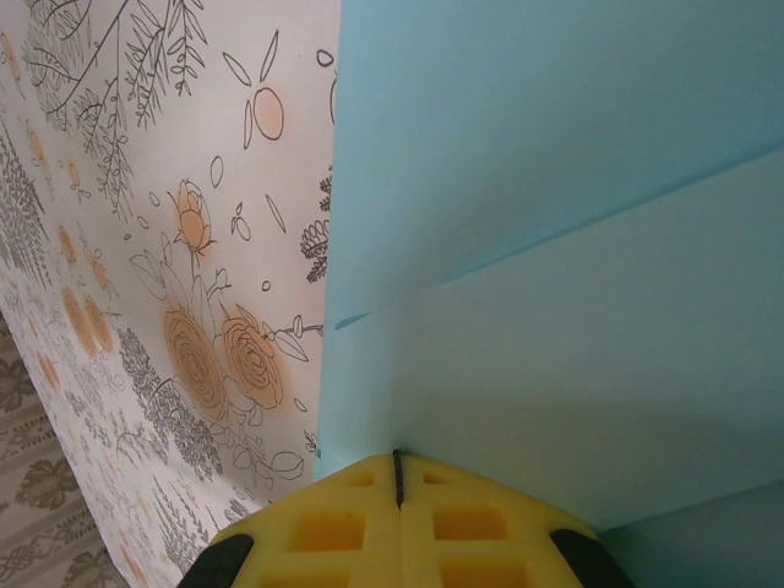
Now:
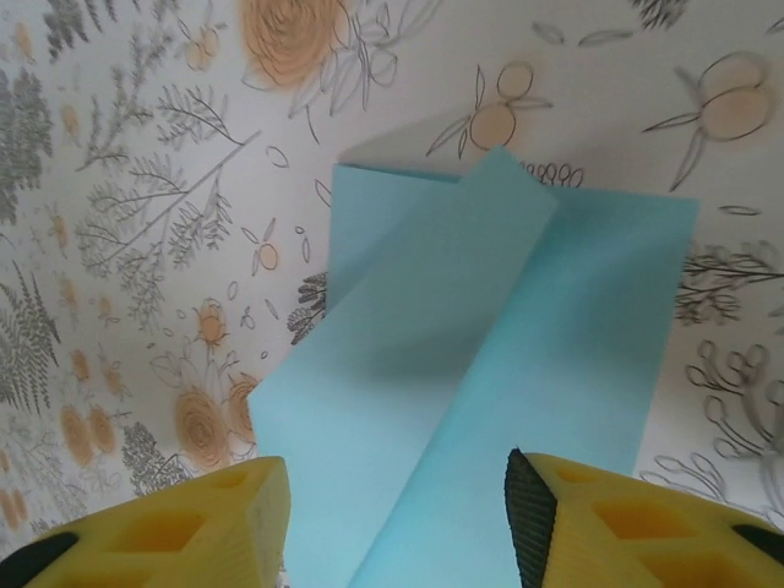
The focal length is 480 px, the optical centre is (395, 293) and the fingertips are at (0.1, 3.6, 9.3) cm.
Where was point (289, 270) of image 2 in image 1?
[304, 143]
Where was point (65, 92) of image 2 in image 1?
out of view
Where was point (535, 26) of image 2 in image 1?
out of view
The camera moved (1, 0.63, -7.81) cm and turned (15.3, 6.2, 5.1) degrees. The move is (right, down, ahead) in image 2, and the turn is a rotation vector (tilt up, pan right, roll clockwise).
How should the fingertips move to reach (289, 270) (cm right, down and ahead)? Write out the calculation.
Match in image 1: (304, 143)
Lens distortion: small
Corrected for the turn = (304, 143) rotated by (-15.3, -6.2, -5.1) degrees = (247, 284)
Parallax in x = 247 - 289 = -42 px
Pixels from centre = 247 - 395 = -148 px
Depth = (focal length * move right - pixels from centre * move ahead) / parallax = (480 * 1 - (-148) * (-7.81)) / (-42) = (480 - 1155.88) / (-42) = -675.88 / (-42) = 16.1 cm
Right of the camera = (x - centre x) * depth / focal length = (289 - 395) * 16.1 / 480 = -3.6 cm
Down from the camera = (y - centre y) * depth / focal length = (270 - 293) * 16.1 / 480 = -0.8 cm
From the fingertips = (right, down, depth) - fingertips = (-3.6, -0.8, 16.1) - (0.1, 3.6, 9.3) = (-3.7, -4.4, 6.8) cm
Would closing now pinch that exact spot? no
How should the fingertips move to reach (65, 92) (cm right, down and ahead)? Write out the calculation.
Match in image 1: out of view, so can't triangulate
Depth ≈ 22.8 cm
Right of the camera ≈ -15.9 cm
Down from the camera ≈ -9.7 cm
From the fingertips = (right, down, depth) - fingertips = (-15.9, -9.7, 22.8) - (0.1, 3.6, 9.3) = (-16.0, -13.3, 13.5) cm
Would closing now pinch that exact spot? no
